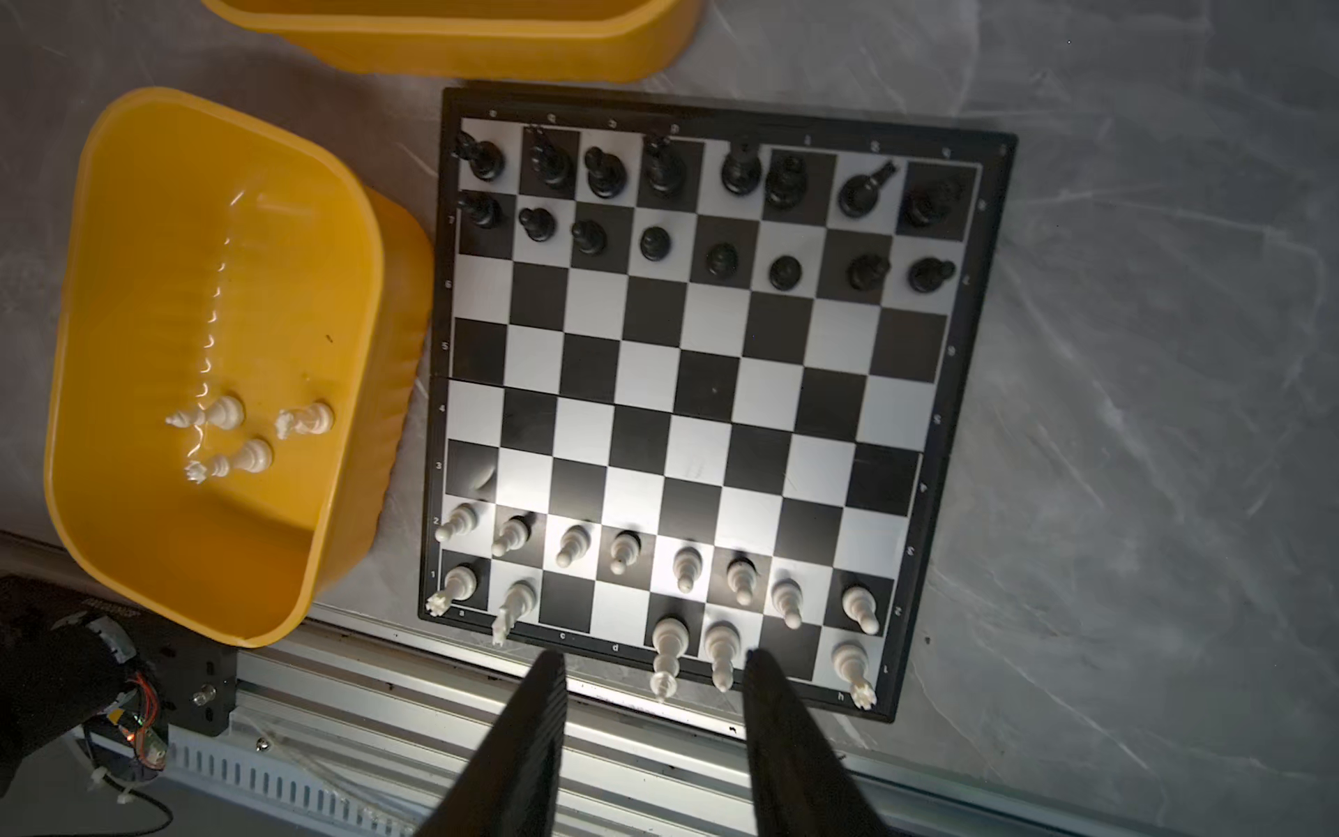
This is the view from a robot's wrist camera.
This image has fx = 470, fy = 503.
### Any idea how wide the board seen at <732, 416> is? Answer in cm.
28.0 cm

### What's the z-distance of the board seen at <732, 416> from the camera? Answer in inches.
9.7 in

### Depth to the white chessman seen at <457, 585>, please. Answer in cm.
27.2 cm

